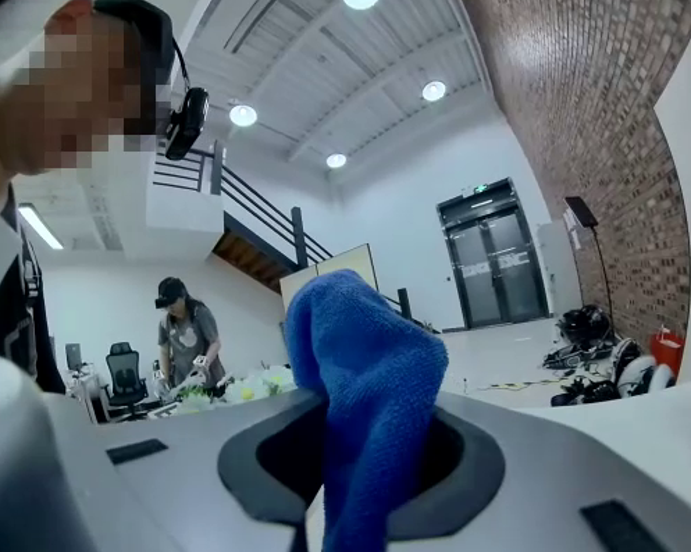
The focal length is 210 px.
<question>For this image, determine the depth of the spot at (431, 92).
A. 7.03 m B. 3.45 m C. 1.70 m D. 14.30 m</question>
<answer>B.</answer>
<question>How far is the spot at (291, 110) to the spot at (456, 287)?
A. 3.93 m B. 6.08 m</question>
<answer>B.</answer>
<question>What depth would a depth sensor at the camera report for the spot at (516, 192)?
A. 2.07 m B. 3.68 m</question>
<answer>B.</answer>
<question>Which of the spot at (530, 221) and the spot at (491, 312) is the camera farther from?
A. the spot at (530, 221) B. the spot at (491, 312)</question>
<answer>B.</answer>
